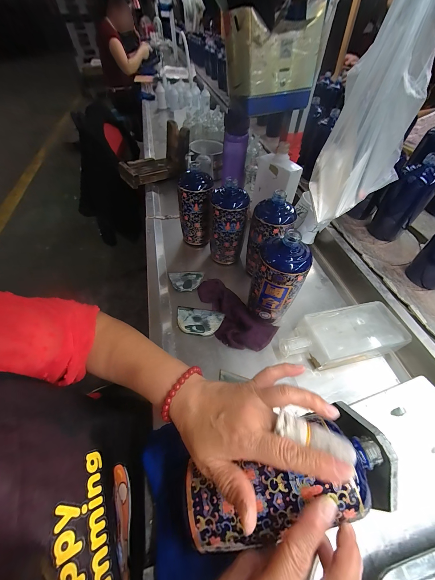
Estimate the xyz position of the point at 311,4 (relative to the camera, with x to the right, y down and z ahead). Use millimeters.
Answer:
(154, -468, 361)

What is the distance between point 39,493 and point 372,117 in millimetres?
563

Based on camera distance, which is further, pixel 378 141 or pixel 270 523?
pixel 378 141

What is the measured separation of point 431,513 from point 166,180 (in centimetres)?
94.7

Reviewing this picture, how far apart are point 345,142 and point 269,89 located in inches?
7.68

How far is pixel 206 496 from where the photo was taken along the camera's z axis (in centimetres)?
19.9

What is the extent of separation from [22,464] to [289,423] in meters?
0.22

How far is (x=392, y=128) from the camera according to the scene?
0.34 m

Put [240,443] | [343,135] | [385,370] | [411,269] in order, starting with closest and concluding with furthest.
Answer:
[240,443] < [343,135] < [385,370] < [411,269]

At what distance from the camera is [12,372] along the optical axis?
8.23 inches

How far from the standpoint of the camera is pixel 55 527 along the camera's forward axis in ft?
0.58

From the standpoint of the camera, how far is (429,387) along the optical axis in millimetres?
332

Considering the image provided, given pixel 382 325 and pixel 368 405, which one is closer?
pixel 368 405

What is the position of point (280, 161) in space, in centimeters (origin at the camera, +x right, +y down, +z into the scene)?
(14.5, -29.3, 50.3)

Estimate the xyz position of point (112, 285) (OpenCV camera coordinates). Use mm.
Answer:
(-608, -24, 1269)

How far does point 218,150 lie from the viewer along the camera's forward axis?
751mm

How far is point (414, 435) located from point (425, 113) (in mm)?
1621

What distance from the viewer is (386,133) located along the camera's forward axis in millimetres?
344

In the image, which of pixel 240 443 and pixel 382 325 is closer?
pixel 240 443

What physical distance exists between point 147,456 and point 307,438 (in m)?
0.20

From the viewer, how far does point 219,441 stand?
19.0 cm

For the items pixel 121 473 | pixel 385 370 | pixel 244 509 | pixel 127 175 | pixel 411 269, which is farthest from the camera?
pixel 127 175

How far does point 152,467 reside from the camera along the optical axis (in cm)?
26.5
